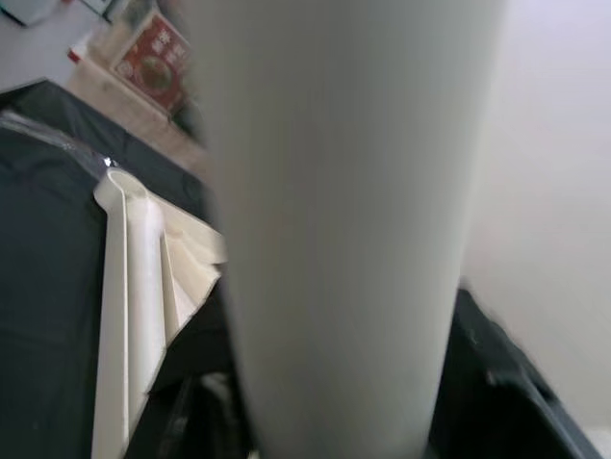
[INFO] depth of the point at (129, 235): 42 centimetres
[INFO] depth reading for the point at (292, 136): 5 centimetres
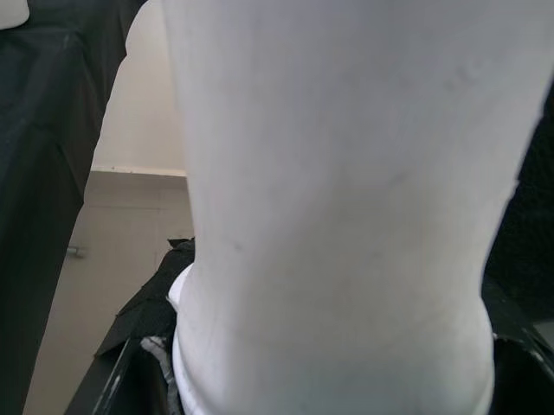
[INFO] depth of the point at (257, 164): 6 centimetres
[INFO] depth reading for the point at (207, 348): 6 centimetres
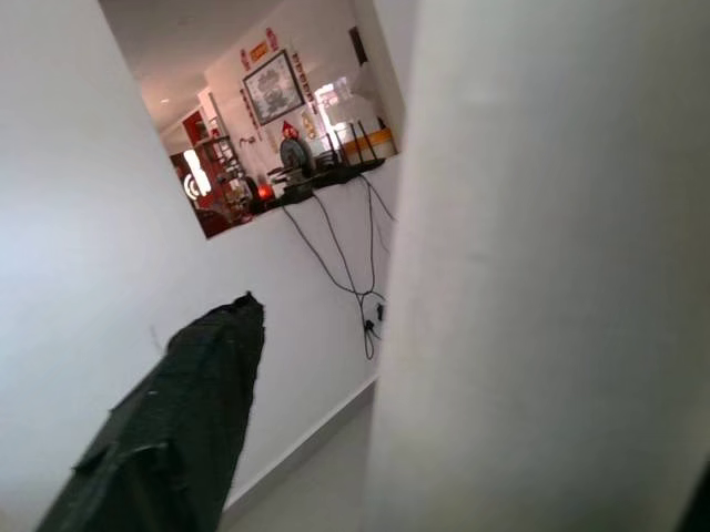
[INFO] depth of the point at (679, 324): 6 centimetres
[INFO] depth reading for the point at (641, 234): 6 centimetres
